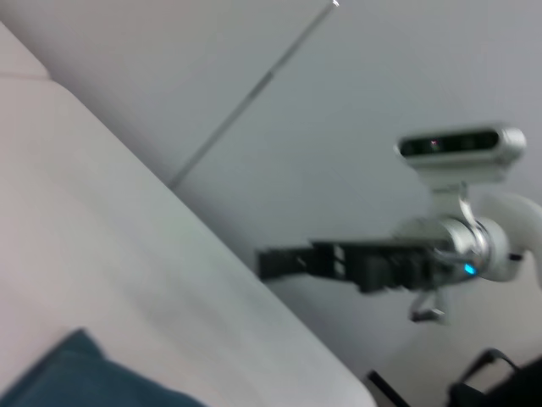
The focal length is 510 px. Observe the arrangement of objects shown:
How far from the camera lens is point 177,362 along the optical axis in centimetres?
43.5

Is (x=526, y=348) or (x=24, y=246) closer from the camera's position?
(x=24, y=246)

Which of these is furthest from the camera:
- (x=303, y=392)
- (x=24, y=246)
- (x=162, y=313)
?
(x=303, y=392)

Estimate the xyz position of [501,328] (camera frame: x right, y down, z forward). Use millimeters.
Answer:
(1062, 548, 2346)

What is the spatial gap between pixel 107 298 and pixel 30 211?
0.100 metres

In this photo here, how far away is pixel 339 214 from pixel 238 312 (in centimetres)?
20.8

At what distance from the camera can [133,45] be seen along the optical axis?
0.705m

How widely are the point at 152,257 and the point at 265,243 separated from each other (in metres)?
0.232

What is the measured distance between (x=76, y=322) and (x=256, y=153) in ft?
1.260

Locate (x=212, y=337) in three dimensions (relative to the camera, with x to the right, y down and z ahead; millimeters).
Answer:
(-51, 128, 506)

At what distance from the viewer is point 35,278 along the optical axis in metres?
0.384

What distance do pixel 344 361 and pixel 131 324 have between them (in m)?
0.405

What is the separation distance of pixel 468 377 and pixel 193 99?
217.5 cm

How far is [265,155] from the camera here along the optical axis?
0.706 meters

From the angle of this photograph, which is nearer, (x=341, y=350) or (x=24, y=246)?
(x=24, y=246)

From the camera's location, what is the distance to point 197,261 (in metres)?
0.604

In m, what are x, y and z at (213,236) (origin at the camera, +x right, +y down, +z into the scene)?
(-0.070, 0.040, 0.697)

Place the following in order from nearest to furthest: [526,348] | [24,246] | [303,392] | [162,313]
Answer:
[24,246] < [162,313] < [303,392] < [526,348]

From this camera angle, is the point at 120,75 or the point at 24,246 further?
the point at 120,75

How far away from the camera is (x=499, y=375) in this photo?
234.7 centimetres

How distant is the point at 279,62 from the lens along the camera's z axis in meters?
0.676

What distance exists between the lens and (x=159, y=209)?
2.071 ft

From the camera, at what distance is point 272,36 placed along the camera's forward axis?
66.9cm
